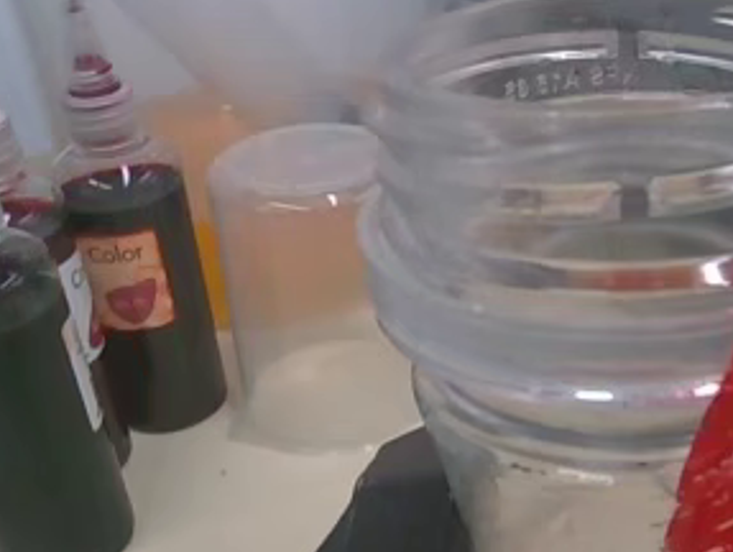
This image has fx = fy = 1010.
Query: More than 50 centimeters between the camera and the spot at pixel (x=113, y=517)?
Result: no
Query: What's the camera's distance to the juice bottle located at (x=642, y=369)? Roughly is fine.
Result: about 6 centimeters
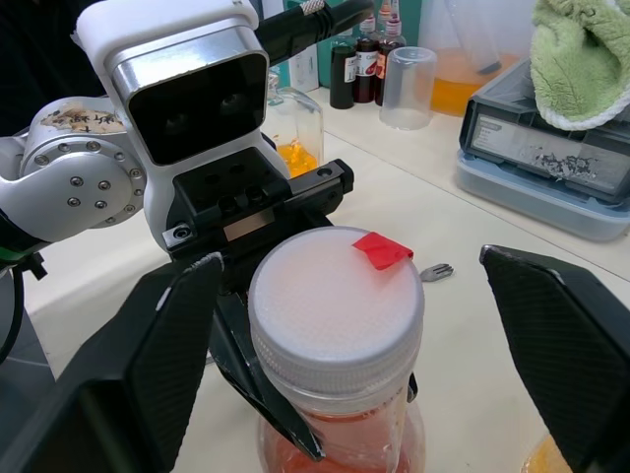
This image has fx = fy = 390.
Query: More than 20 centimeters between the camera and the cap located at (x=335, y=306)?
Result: no
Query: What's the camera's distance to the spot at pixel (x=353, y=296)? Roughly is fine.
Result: about 9 centimeters
